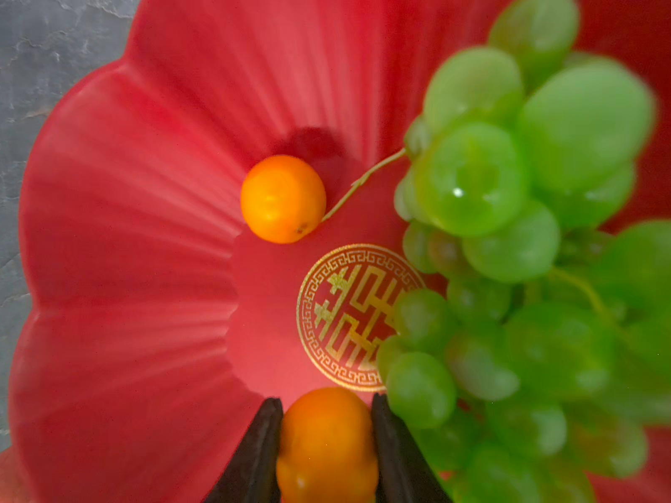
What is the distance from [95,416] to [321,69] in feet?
0.496

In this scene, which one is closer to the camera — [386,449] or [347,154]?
[386,449]

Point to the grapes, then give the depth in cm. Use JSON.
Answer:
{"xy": [519, 218], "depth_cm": 5.5}

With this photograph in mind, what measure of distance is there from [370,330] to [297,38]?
0.109m

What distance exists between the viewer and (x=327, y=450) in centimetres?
7.4

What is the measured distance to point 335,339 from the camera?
12.7cm

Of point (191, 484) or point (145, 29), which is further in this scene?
point (191, 484)

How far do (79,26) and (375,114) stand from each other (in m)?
0.182

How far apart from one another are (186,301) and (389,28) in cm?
12.6

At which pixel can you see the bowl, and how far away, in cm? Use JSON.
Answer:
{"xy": [126, 261], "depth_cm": 11.0}

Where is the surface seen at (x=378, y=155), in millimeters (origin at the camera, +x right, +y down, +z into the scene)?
(18, -38, 119)

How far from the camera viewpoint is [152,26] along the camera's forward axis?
0.290 feet

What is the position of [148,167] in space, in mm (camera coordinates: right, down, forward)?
(-73, -31, 107)

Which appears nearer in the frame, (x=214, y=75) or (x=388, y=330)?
(x=214, y=75)

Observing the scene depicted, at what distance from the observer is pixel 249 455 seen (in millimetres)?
68

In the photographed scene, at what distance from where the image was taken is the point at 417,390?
75 mm

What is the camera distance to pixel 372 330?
0.404 feet

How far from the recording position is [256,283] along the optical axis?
5.19 inches

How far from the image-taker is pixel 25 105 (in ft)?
0.539
